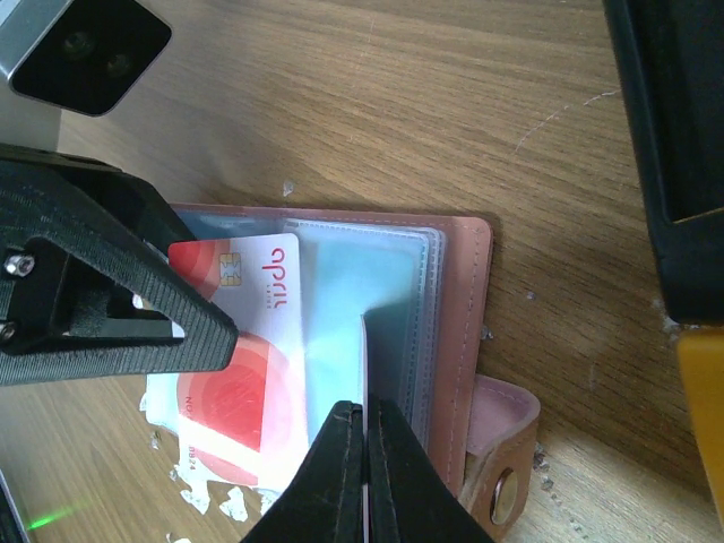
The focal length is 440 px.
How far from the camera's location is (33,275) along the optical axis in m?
0.129

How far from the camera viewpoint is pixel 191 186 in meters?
0.200

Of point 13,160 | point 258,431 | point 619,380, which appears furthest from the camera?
point 258,431

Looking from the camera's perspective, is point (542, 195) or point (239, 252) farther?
point (239, 252)

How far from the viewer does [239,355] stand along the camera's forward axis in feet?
0.488

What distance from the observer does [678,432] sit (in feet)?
0.301

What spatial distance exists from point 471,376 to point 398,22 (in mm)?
106

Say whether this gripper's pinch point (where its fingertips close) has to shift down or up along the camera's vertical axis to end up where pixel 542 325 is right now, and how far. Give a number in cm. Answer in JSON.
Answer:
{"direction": "up", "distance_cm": 2.0}

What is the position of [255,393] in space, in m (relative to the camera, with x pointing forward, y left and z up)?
(0.147, 0.036, -0.040)

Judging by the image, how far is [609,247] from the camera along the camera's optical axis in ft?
0.327

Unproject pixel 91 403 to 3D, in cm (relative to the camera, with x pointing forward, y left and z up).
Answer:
(26.8, 16.7, -7.9)

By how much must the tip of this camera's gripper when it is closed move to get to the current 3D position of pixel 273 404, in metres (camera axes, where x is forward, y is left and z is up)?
(0.049, 0.030, -0.010)

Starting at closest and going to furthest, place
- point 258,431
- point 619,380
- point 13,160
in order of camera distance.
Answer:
point 619,380, point 13,160, point 258,431

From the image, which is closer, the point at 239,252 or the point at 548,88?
the point at 548,88

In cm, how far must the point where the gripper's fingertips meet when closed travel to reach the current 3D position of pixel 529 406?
4.2

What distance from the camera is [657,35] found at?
6.8cm

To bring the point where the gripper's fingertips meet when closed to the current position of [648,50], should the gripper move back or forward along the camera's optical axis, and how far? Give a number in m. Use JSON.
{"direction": "back", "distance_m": 0.027}

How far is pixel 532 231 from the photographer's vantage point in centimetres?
11.0

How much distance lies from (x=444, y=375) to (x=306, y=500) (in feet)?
0.214

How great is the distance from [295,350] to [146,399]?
121mm

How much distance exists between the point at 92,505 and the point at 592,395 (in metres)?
0.295

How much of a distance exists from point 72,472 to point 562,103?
0.342 metres

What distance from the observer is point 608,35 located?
10.0cm

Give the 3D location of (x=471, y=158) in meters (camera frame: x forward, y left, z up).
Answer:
(0.120, -0.029, 0.031)

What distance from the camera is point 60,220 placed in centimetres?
11.8

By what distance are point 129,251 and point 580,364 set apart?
0.123 metres

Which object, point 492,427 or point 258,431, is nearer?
point 492,427
